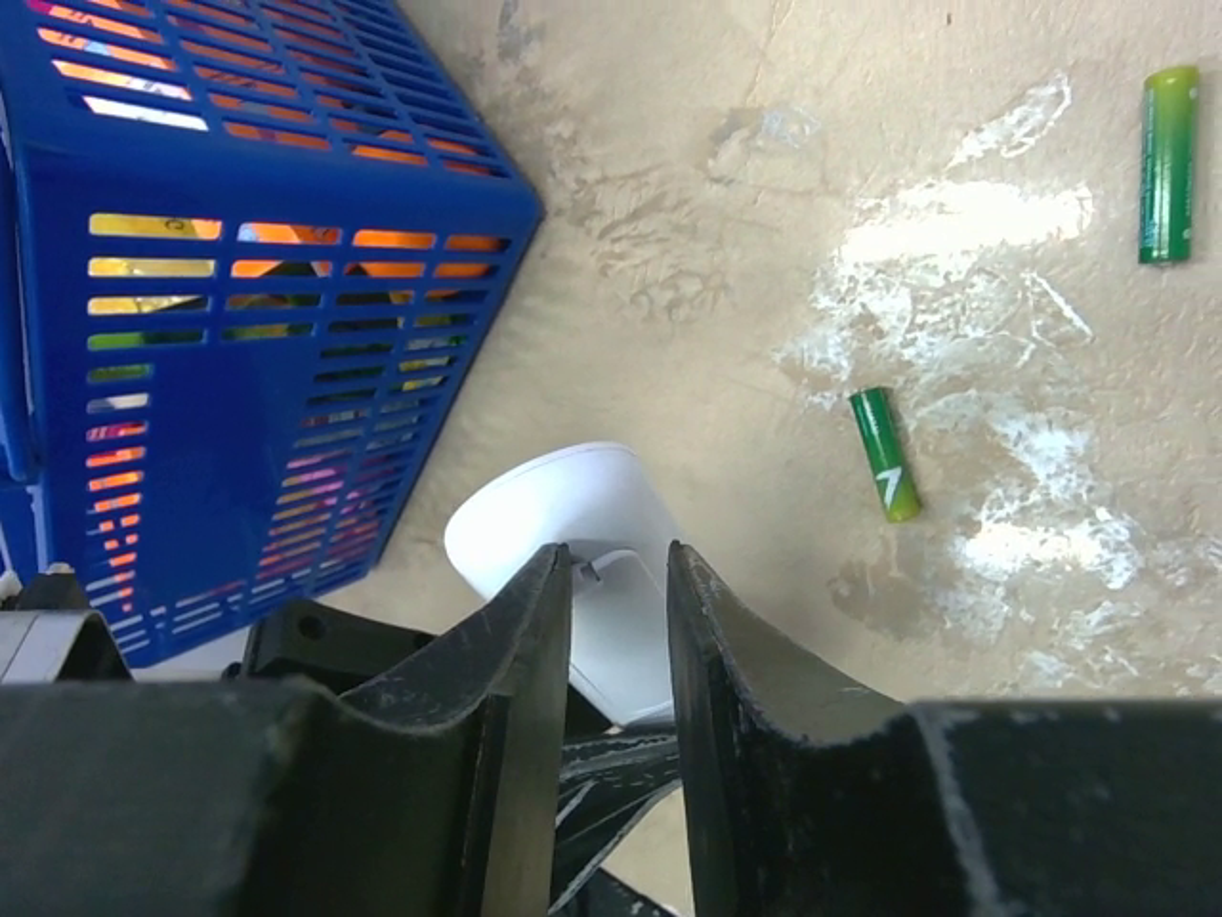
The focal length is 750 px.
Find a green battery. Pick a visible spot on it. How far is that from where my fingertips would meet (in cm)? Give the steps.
Where the fingertips would meet: pixel (619, 560), depth ≈ 14.9 cm
Green battery: pixel (892, 478), depth ≈ 23.3 cm
Forward = object depth - fingertip depth = 23.3 - 14.9 = 8.4 cm
Right of the fingertips ≈ 8.4 cm
Down from the fingertips ≈ -1.5 cm
Distance = √(forward² + right² + down²) = √(8.4² + 8.4² + (-1.5)²) = 12.0 cm
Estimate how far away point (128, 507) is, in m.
0.321
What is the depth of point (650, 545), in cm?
16.0
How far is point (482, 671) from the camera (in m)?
0.083
